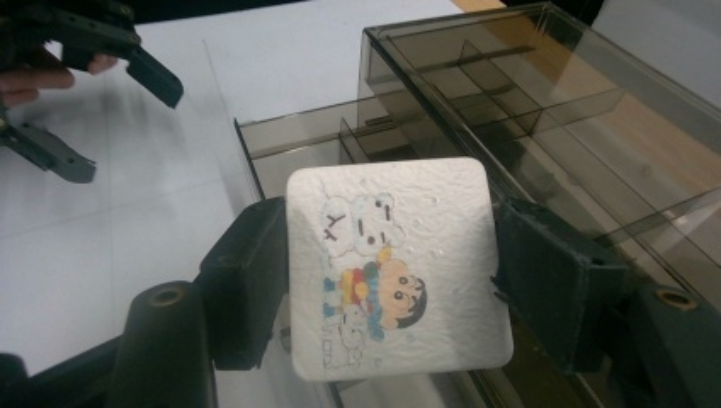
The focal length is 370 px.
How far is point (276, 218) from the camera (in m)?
0.085
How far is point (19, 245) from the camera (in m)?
0.227
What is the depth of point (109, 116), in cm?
30.1
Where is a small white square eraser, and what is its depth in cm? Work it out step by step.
Pixel: (398, 311)
Edge pixels: (388, 164), (404, 372)
Span in pixels = sqrt((404 - 388)^2 + (372 - 164)^2) = 209 px
Physical span ≈ 5.0 cm
Depth = focal length * physical span / span in pixels = 370 * 5.0 / 209 = 8.9 cm
